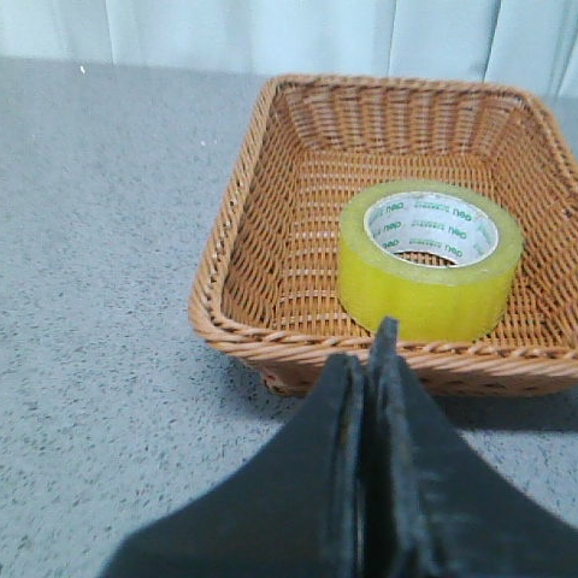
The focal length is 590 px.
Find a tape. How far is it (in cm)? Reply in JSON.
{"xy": [455, 301], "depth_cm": 31.8}
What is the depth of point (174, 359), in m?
0.340
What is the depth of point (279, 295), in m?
0.376
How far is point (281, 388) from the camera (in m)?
0.317
